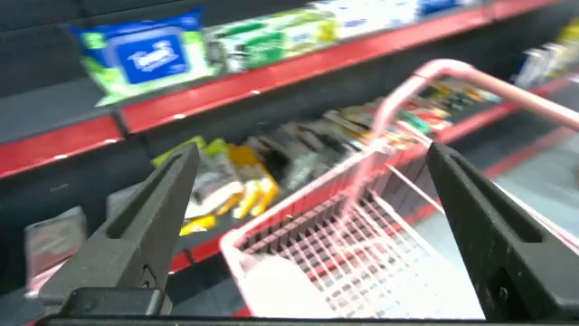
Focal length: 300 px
Query: In this image, which is closer: the point at column 246, row 185 or the point at column 347, row 105?
Result: The point at column 246, row 185.
Query: Can you see whether the point at column 19, row 123 or the point at column 136, row 14 is farther from the camera?
Result: The point at column 136, row 14.
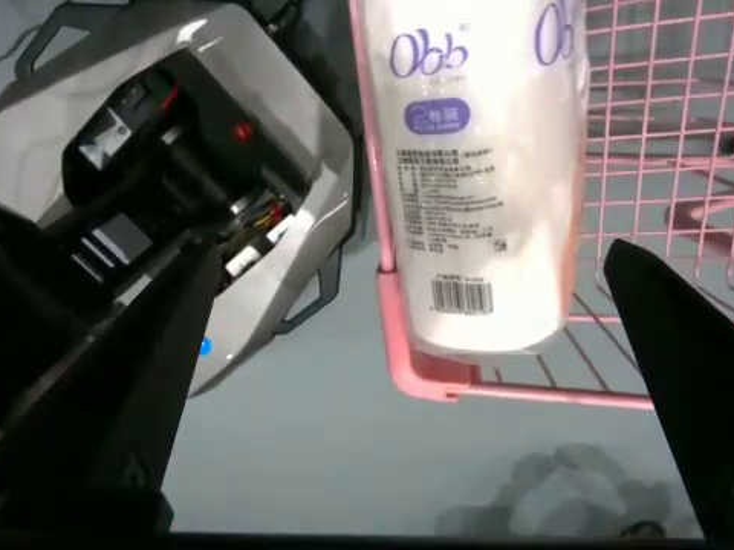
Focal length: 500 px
Query: In this image, which is closer: the point at column 427, row 87 or the point at column 66, row 67?
Result: The point at column 427, row 87.
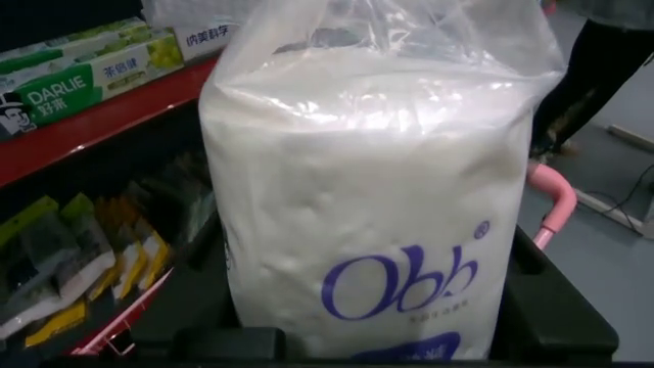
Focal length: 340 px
Query: In this image, which is closer: the point at column 185, row 60 or the point at column 96, row 57?
Result: The point at column 96, row 57.
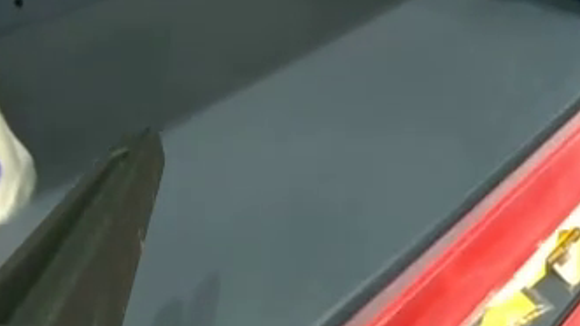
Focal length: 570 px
Query: In this image, which is closer: the point at column 41, row 2 or the point at column 325, row 218?
Result: The point at column 325, row 218.
